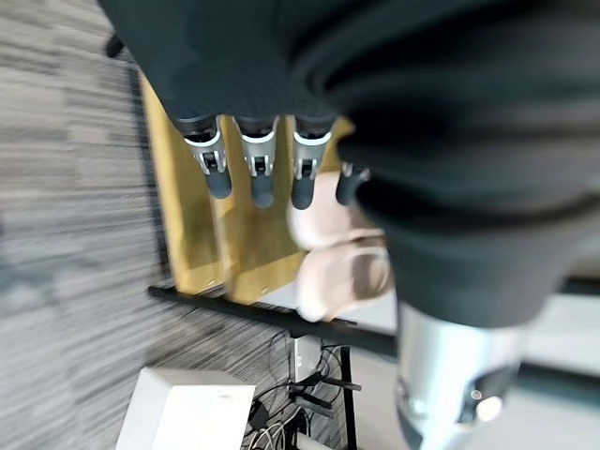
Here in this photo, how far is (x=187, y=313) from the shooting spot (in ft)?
2.604

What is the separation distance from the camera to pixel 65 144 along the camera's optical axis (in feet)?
1.867

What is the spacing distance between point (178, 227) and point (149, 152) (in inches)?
8.10

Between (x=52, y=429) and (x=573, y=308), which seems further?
(x=52, y=429)

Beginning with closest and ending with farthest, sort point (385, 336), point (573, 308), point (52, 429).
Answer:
1. point (385, 336)
2. point (573, 308)
3. point (52, 429)

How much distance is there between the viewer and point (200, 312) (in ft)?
2.701

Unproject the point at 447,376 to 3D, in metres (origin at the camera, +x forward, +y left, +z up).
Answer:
(0.071, -0.034, -0.032)

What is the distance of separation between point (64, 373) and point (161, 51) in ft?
2.455

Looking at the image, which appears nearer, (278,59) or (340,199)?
(278,59)

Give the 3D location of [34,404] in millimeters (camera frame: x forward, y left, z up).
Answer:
(541, 511, -301)

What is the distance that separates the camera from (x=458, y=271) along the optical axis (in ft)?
0.197

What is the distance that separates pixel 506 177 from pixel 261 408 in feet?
3.696

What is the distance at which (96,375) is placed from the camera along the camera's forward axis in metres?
0.624

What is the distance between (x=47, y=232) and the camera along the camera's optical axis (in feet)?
1.813

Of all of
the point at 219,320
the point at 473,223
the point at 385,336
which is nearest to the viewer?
the point at 473,223

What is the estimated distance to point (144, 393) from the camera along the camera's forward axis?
65.0 cm

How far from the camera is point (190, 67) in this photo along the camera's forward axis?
0.225 feet

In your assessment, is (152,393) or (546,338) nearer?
(546,338)

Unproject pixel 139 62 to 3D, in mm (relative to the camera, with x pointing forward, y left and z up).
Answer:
(69, 40, 43)

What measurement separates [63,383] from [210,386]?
28.5cm

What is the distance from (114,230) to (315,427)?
45.31 inches

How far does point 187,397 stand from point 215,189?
25.01 inches

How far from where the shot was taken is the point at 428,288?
0.066 metres
